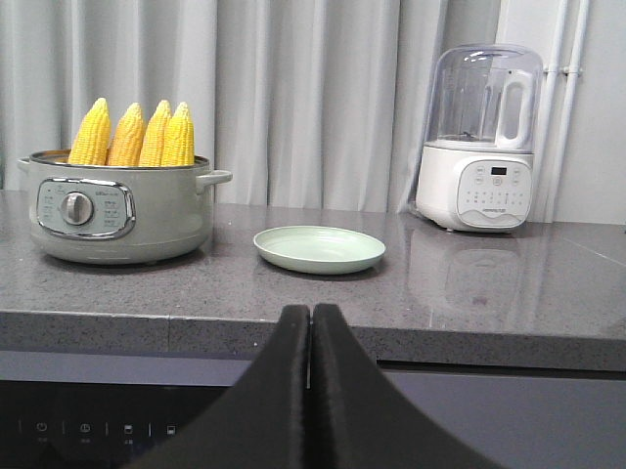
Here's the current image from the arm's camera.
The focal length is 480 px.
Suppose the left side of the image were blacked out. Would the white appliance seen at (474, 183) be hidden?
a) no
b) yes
a) no
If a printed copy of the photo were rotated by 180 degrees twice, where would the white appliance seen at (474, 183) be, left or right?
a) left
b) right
b) right
